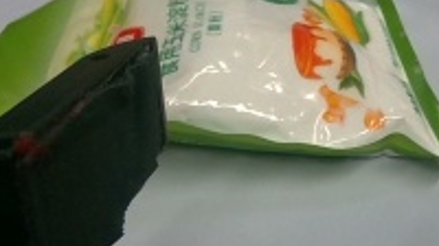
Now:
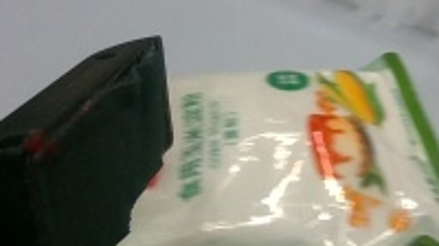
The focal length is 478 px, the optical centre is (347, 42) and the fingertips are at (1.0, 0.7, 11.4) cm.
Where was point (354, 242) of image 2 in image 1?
[327, 132]
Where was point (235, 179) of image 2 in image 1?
[214, 64]
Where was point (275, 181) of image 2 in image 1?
[254, 72]
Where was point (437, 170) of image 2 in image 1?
[417, 91]
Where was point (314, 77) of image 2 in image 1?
out of view
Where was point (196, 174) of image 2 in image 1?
[175, 56]
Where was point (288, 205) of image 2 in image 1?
[265, 93]
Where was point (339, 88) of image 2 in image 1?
[327, 11]
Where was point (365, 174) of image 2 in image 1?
[344, 76]
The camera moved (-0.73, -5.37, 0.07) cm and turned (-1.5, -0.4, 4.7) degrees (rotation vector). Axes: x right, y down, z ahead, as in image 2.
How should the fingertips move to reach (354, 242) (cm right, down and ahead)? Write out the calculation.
Same point in image 1: (327, 132)
Lens distortion: small
Corrected for the turn = (327, 132) rotated by (1.5, 0.4, -4.7) degrees = (337, 120)
Disparity in y = 120 - 242 = -122 px
Pixels from centre = 120 - 42 = 78 px
Depth = (focal length × move down - pixels from centre × move ahead) / disparity = (478 × (-5.37) - 78 × 0.07) / (-122) = (-2566.86 - 5.46) / (-122) = -2572.32 / (-122) = 21.1 cm
Right of the camera = (x - centre x) × depth / focal length = (354 - 347) × 21.1 / 478 = 0.3 cm
Down from the camera = (y - centre y) × depth / focal length = (242 - 42) × 21.1 / 478 = 8.8 cm
Offset = (right, down, depth) - fingertips = (0.3, 8.8, 21.1) - (1.0, 0.7, 11.4) = (-0.7, 8.1, 9.7) cm
Between the fingers? no
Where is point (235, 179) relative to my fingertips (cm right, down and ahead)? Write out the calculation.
Same point in image 1: (214, 64)
Lens distortion: small
Corrected for the turn = (214, 64) rotated by (1.5, 0.4, -4.7) degrees = (219, 62)
Disparity in y = 62 - 179 = -117 px
Pixels from centre = 62 - 42 = 20 px
Depth = (focal length × move down - pixels from centre × move ahead) / disparity = (478 × (-5.37) - 20 × 0.07) / (-117) = (-2566.86 - 1.4) / (-117) = -2568.26 / (-117) = 22.0 cm
Right of the camera = (x - centre x) × depth / focal length = (235 - 347) × 22.0 / 478 = -5.2 cm
Down from the camera = (y - centre y) × depth / focal length = (179 - 42) × 22.0 / 478 = 6.3 cm
Offset = (right, down, depth) - fingertips = (-5.2, 6.3, 22.0) - (1.0, 0.7, 11.4) = (-6.2, 5.6, 10.6) cm
Between the fingers? no
